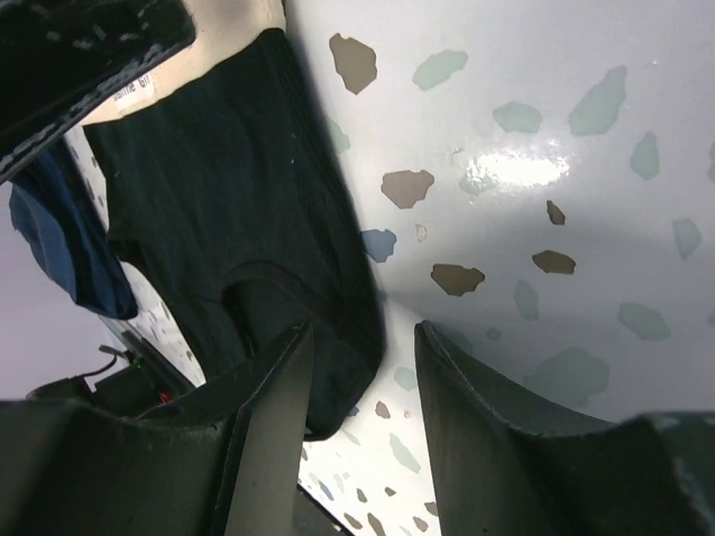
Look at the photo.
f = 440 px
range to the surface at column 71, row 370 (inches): 30.0
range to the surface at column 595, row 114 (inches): 3.4
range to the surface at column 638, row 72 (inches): 3.1
